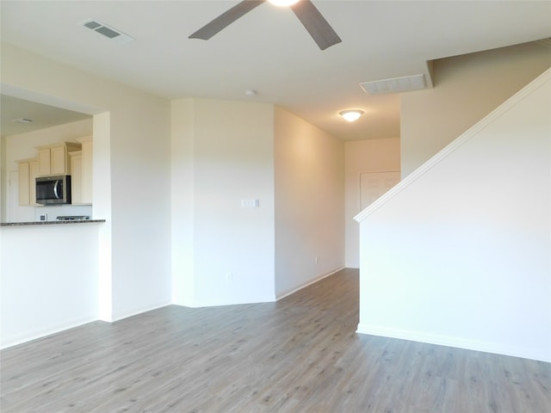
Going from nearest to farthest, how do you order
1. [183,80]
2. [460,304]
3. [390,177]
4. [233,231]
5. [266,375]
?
[266,375] → [460,304] → [183,80] → [233,231] → [390,177]

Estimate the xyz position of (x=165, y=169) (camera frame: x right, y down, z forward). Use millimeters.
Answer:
(-1460, -487, 4539)

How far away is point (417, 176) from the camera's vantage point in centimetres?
325

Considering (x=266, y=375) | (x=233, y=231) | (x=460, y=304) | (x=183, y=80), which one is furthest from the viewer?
(x=233, y=231)

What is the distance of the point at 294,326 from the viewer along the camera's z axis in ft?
12.1

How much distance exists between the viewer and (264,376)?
102 inches

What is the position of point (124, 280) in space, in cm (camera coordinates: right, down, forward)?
(-177, 87, 400)

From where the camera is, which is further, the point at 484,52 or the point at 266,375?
the point at 484,52

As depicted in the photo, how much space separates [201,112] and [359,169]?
408cm

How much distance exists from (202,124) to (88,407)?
131 inches

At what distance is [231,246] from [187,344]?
5.20ft

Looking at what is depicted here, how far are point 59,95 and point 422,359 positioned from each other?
414 cm

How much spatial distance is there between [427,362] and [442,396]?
518 mm

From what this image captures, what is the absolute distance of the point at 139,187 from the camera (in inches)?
165

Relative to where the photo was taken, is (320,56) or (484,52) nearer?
(320,56)

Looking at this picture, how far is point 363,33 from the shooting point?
2830 mm

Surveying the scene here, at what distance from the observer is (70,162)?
17.5 feet

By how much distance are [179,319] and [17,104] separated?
3.62m

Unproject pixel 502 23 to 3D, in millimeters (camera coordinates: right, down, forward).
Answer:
(1824, -1471, 2744)

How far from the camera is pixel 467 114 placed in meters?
4.02

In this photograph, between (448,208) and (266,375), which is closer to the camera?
(266,375)

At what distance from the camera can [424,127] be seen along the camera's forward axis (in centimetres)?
421

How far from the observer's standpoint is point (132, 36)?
284 cm
